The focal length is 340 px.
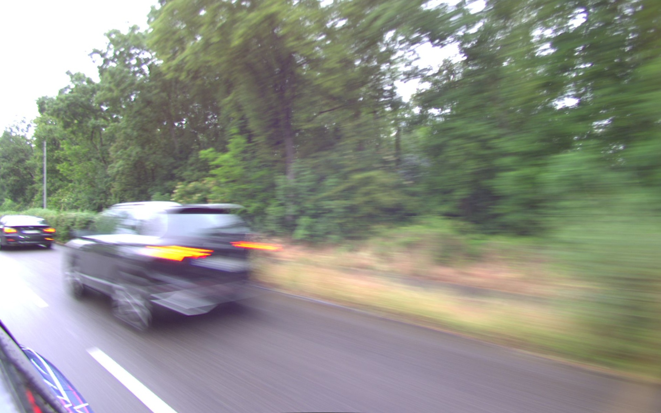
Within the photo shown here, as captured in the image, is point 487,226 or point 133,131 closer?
point 487,226

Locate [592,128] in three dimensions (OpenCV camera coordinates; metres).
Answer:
(7.46, -2.08, 9.61)

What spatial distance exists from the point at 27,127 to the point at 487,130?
75.0 meters

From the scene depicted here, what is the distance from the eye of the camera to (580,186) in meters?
9.18

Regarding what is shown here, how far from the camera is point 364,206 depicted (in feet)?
45.5

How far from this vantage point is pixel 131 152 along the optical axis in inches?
1114

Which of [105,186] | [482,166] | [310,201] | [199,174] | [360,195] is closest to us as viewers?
[482,166]

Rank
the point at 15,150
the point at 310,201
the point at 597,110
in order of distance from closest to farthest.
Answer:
the point at 597,110 < the point at 310,201 < the point at 15,150

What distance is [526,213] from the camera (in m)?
10.7

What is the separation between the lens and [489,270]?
941cm

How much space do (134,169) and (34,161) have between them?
40.2 metres

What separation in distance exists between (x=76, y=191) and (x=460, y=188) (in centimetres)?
4853

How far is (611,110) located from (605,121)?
0.31 meters

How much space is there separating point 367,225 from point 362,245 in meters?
0.81

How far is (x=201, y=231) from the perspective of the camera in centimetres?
370

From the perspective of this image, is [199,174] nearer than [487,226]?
No

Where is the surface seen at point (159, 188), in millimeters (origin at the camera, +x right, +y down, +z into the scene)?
(-13975, -1393, 28942)

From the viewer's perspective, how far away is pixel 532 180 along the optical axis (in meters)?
11.1

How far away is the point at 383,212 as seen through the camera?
543 inches

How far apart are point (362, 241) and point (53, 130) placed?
5354 centimetres

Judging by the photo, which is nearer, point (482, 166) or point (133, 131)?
point (482, 166)

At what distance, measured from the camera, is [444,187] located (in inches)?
576

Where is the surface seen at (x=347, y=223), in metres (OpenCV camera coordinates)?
(0.87, 0.70, 13.76)
